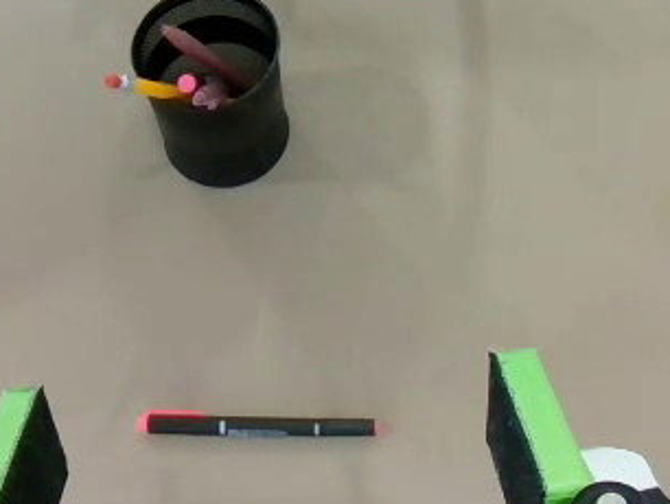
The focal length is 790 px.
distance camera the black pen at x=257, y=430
43.6 centimetres
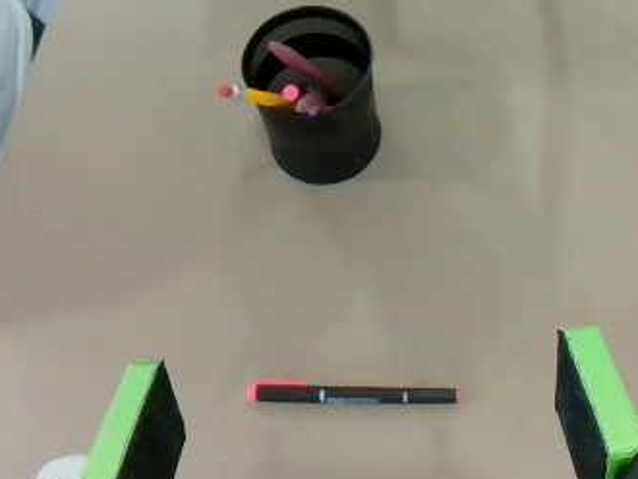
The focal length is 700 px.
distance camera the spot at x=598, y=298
44.6 centimetres
